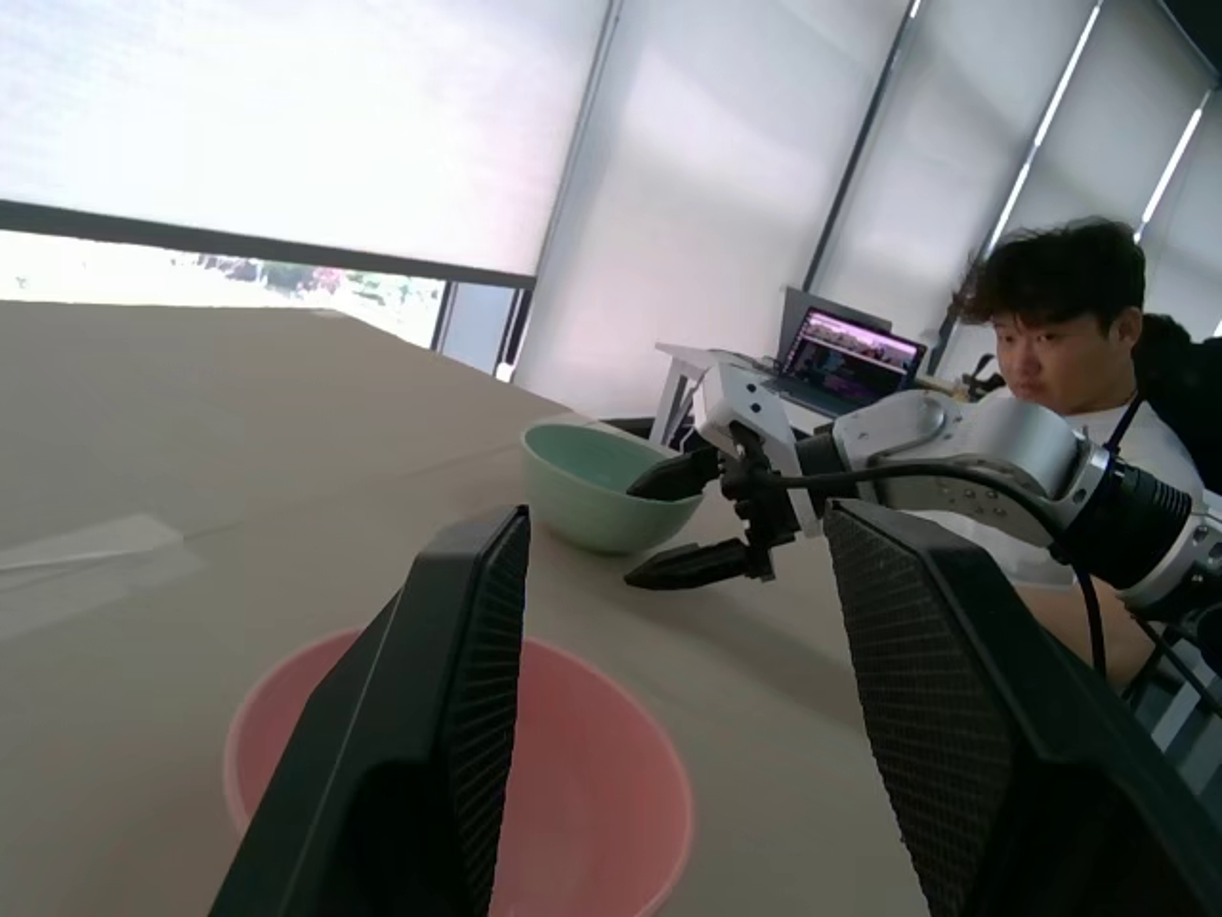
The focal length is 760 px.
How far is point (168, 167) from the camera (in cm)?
84.9
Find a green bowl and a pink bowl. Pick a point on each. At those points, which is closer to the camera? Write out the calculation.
Green bowl: pixel (631, 520), depth ≈ 48.6 cm
Pink bowl: pixel (596, 835), depth ≈ 25.5 cm
Comparison: 25.5 < 48.6
Closer to the camera: pink bowl
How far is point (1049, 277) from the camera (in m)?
0.871
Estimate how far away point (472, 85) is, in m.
1.171
